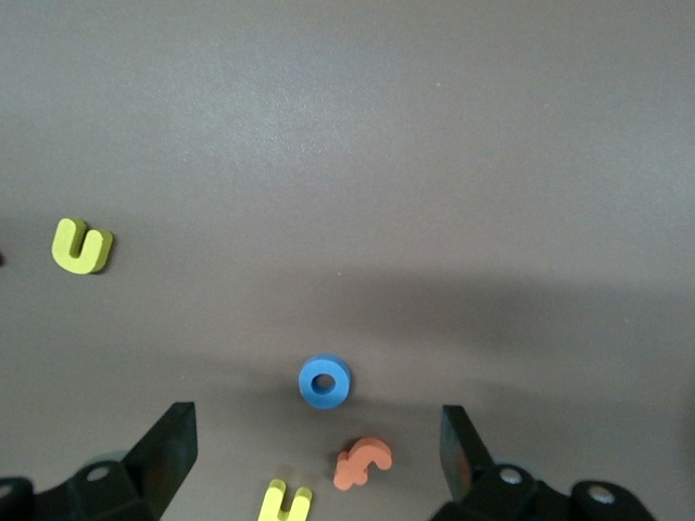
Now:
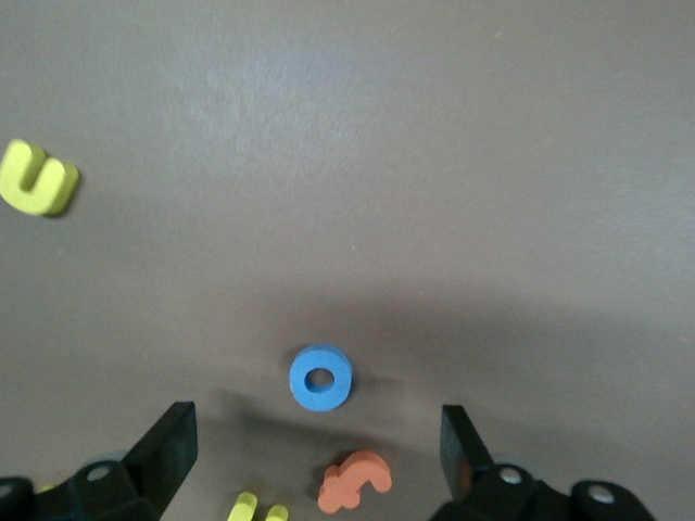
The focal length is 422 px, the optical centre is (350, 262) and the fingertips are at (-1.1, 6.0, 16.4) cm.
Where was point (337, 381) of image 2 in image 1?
[338, 384]
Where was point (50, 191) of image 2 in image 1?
[93, 254]
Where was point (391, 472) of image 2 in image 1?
[392, 453]
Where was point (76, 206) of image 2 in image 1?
[114, 263]
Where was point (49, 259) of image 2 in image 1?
[98, 308]
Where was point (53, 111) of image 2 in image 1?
[88, 190]
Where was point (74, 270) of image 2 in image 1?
[118, 314]
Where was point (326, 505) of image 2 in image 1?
[340, 483]
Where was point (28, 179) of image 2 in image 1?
[76, 247]
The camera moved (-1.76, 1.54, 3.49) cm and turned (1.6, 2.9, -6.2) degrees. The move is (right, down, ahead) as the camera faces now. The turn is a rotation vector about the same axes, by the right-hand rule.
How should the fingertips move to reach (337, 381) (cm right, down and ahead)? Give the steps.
In image 1: (338, 384)
Lens distortion: small
Without the rotation = (338, 384) rotated by (-1.6, -2.9, 6.2) degrees = (302, 394)
Parallax in x = 302 - 337 = -35 px
Pixels from centre = 302 - 350 = -48 px
Depth = (focal length × move right - pixels from centre × move ahead) / parallax = (422 × (-1.76) - (-48) × 3.49) / (-35) = (-742.72 - (-167.52)) / (-35) = -575.2 / (-35) = 16.4 cm
Right of the camera = (x - centre x) × depth / focal length = (337 - 350) × 16.4 / 422 = -0.5 cm
Down from the camera = (y - centre y) × depth / focal length = (381 - 262) × 16.4 / 422 = 4.6 cm
Offset = (right, down, depth) - fingertips = (-0.5, 4.6, 16.4) - (-1.1, 6.0, 16.4) = (0.6, -1.4, 0.0) cm
Would closing now pinch that exact spot? maybe
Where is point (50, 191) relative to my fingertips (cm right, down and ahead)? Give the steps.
In image 1: (93, 254)
Lens distortion: small
Without the rotation = (93, 254) rotated by (-1.6, -2.9, 6.2) degrees = (65, 236)
Parallax in y = 236 - 191 = 45 px
Pixels from centre = 236 - 262 = -26 px
Depth = (focal length × move down - pixels from centre × move ahead) / parallax = (422 × 1.54 - (-26) × 3.49) / 45 = (649.88 - (-90.74)) / 45 = 740.62 / 45 = 16.5 cm
Right of the camera ≈ -11.9 cm
Down from the camera ≈ -2.8 cm
Offset = (right, down, depth) - fingertips = (-11.9, -2.8, 16.5) - (-1.1, 6.0, 16.4) = (-10.8, -8.8, 0.1) cm
Would closing now pinch that exact spot? no
